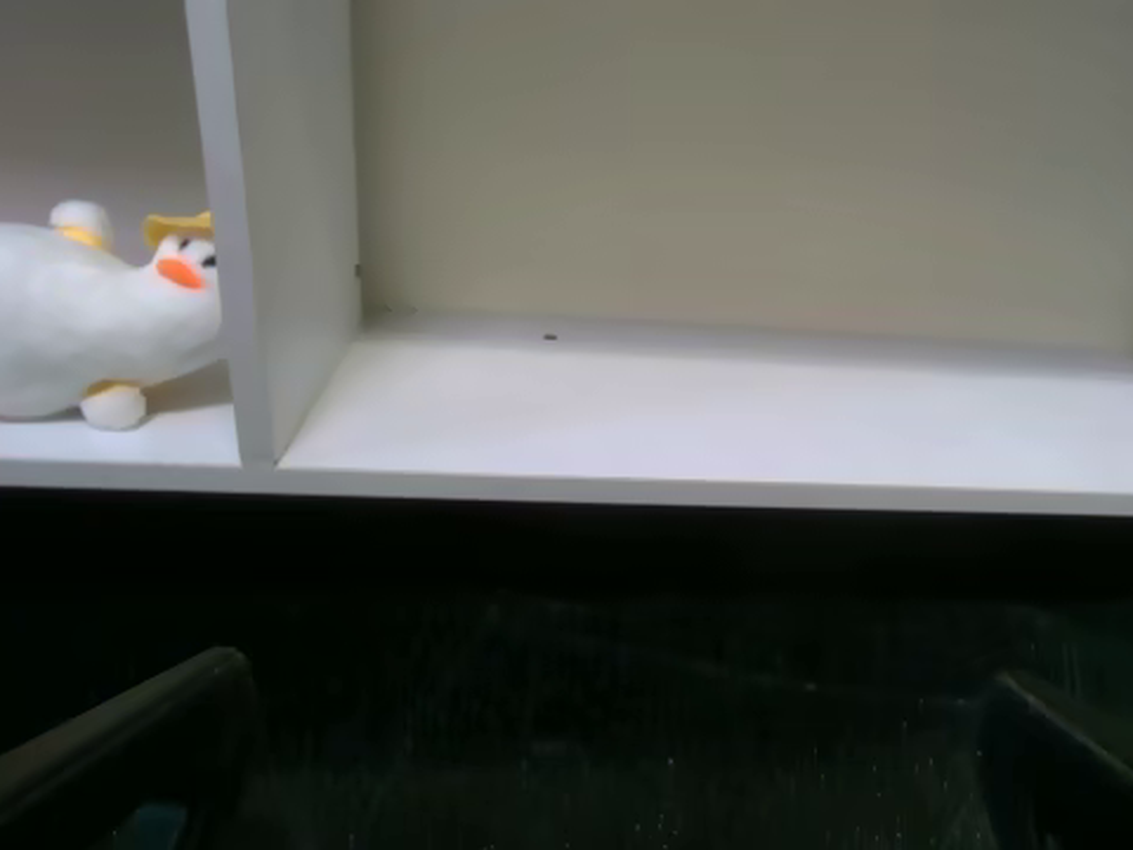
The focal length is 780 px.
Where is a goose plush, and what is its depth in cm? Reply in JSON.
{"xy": [60, 329], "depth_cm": 28.7}
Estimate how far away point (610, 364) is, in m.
0.43
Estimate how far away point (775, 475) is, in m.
0.33
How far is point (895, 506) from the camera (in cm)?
33.9
